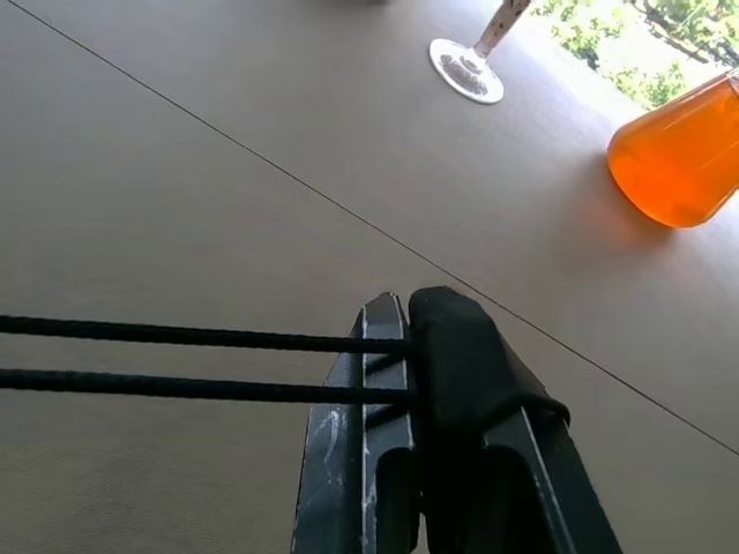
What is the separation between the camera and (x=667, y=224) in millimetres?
377

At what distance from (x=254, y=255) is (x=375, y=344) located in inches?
4.87

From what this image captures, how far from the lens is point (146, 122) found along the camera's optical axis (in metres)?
0.194

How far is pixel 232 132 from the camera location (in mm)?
212

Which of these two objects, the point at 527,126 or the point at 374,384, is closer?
the point at 374,384

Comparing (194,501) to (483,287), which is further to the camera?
(483,287)

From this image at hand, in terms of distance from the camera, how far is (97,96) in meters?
0.189

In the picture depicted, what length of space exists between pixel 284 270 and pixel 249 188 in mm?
43

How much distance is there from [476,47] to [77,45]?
11.97 inches

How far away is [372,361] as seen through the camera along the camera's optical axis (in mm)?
71

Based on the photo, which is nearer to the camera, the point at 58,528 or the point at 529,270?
the point at 58,528

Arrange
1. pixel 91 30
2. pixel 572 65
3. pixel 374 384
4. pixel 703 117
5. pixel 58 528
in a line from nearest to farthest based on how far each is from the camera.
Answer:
pixel 374 384 < pixel 58 528 < pixel 91 30 < pixel 703 117 < pixel 572 65

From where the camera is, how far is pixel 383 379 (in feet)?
0.221

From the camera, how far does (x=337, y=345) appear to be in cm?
7.1

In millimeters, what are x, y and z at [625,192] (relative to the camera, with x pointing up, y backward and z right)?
(71, -376, 218)

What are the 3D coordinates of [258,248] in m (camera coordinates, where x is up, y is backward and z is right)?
(0.012, -0.187, -0.043)

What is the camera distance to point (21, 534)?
0.111 m

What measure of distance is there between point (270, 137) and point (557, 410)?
0.639ft

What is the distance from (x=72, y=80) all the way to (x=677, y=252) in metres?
0.418

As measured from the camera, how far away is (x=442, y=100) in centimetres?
32.4

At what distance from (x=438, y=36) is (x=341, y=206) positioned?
23.5 centimetres

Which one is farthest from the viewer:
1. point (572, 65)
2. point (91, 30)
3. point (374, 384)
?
point (572, 65)

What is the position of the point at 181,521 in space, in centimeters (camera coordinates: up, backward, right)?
(-6.9, -12.8, -5.1)
